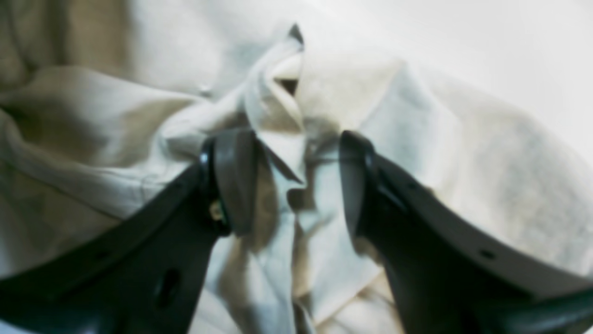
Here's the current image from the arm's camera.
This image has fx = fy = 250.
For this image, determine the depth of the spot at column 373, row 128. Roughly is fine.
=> Approximately 0.12 m.
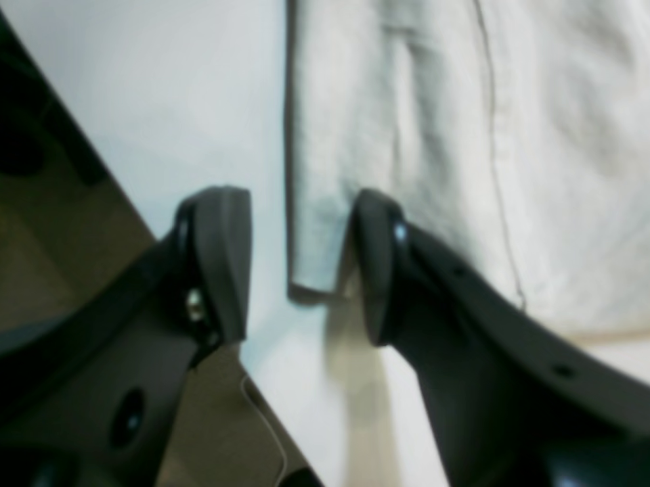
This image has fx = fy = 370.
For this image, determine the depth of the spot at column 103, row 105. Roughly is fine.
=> Approximately 0.12 m.
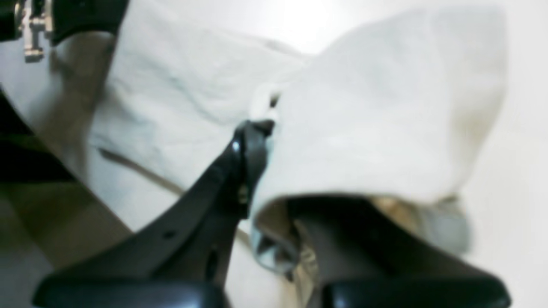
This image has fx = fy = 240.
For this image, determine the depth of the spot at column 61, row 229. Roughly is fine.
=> Approximately 1.18 m.
